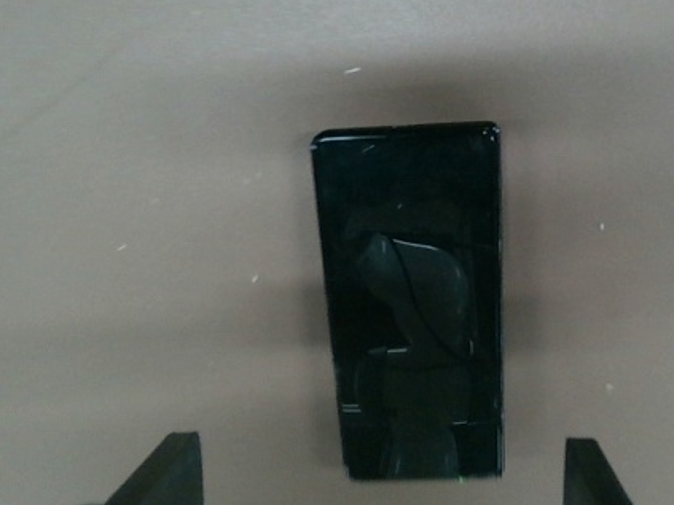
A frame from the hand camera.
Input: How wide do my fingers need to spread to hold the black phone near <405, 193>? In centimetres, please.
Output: 7.0 centimetres
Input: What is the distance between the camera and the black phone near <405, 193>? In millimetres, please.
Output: 233 millimetres
